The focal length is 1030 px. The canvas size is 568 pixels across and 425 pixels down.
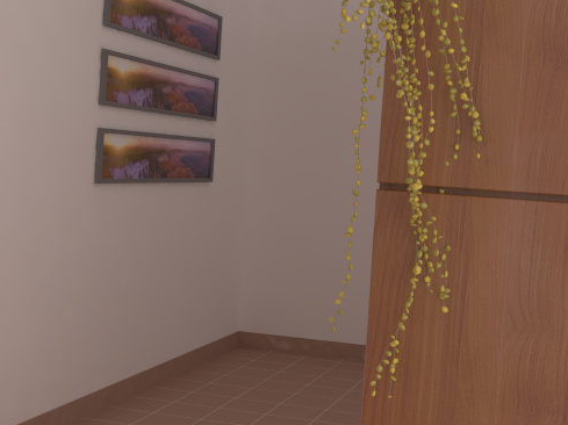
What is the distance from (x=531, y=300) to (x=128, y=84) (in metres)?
3.63

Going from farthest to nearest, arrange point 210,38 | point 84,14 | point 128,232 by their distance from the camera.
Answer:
point 210,38, point 128,232, point 84,14

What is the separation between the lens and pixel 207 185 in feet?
19.4

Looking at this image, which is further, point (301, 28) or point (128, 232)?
point (301, 28)

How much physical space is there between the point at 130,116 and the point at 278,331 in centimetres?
215

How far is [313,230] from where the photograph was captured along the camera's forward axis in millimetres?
6465

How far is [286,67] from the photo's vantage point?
21.3 ft

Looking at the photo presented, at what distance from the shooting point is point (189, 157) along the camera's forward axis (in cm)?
563

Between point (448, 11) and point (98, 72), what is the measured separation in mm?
3287

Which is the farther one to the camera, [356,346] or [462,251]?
[356,346]

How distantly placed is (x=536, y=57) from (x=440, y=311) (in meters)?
0.39

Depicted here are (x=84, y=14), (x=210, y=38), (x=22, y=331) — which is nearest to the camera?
(x=22, y=331)

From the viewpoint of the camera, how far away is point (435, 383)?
1512 mm

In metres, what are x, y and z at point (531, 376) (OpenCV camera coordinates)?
(0.36, 0.24, 1.47)

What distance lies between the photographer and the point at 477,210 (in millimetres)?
1485

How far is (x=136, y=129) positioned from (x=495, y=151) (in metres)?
3.68

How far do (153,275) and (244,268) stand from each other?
1360 millimetres

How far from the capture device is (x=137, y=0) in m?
4.88

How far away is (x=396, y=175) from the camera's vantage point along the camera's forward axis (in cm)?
152

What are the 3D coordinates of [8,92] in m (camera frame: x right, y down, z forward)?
(-1.04, -0.45, 3.92)

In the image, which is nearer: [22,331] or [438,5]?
[438,5]

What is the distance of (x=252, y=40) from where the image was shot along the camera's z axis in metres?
6.47

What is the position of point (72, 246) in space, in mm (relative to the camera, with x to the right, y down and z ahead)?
(-910, 148, 4480)
